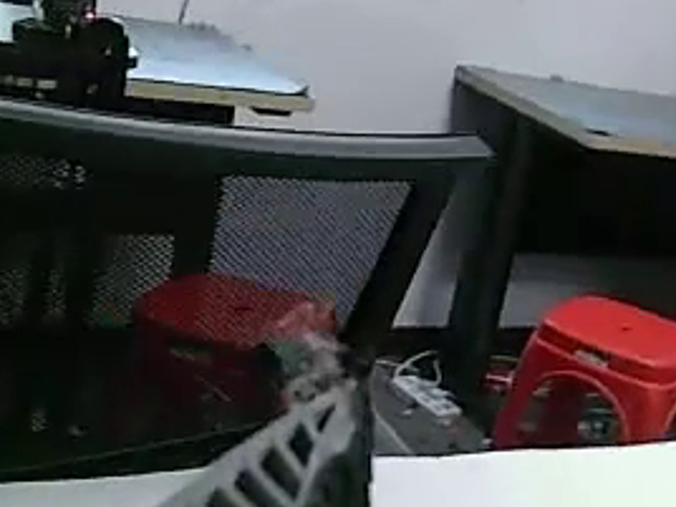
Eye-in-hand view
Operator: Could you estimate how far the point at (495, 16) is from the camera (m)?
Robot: ~2.308 meters
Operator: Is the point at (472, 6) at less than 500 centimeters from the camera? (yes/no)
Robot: yes
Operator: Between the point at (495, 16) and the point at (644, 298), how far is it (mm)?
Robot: ~706 millimeters
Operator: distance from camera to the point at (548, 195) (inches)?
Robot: ~89.3 inches
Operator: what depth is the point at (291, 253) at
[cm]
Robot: ~73.3 centimeters
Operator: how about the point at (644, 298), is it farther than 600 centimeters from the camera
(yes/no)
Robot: no
